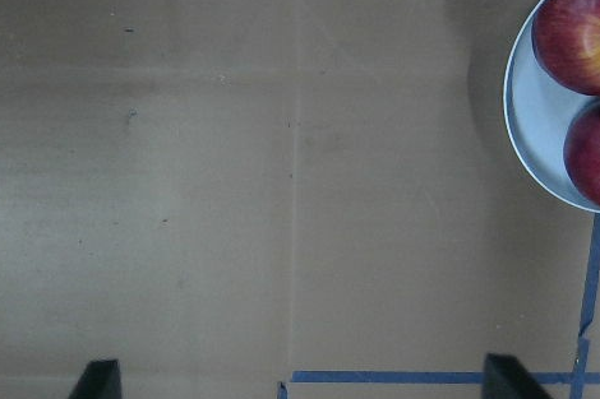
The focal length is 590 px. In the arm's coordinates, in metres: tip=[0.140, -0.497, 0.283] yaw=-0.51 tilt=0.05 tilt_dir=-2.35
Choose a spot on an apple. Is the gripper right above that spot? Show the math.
Apple: at (596, 29)
Spot straight below the gripper: (276, 184)
Error right in the image ≈ 0.187 m
Error up in the image ≈ 0.104 m
Image right, in the arm's axes = (cos(yaw), sin(yaw)) = (cos(-0.51), sin(-0.51)) = (0.873, -0.488)
Image up, in the arm's axes = (-sin(yaw), cos(yaw)) = (0.488, 0.873)
Move = error right × image right + error up × image up = 0.187 × (0.873, -0.488) + 0.104 × (0.488, 0.873) = (0.214, 0.000) m
New position = tip + move = (0.140, -0.497) + (0.214, 0.000) = (0.354, -0.497) m
Distance to move = √(0.214² + 0.000²) = 0.214 m
Lined up (within 0.02 m)? 0.214 ≥ 0.02, so no
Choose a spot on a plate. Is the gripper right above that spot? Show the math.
Plate: at (541, 107)
Spot straight below the gripper: (276, 184)
Error right in the image ≈ 0.186 m
Error up in the image ≈ 0.055 m
Image right, in the arm's axes = (cos(yaw), sin(yaw)) = (cos(-0.51), sin(-0.51)) = (0.873, -0.488)
Image up, in the arm's axes = (-sin(yaw), cos(yaw)) = (0.488, 0.873)
Move = error right × image right + error up × image up = 0.186 × (0.873, -0.488) + 0.055 × (0.488, 0.873) = (0.189, -0.043) m
New position = tip + move = (0.140, -0.497) + (0.189, -0.043) = (0.329, -0.540) m
Distance to move = √(0.189² + (-0.043)²) = 0.194 m
Lined up (within 0.02 m)? 0.194 ≥ 0.02, so no
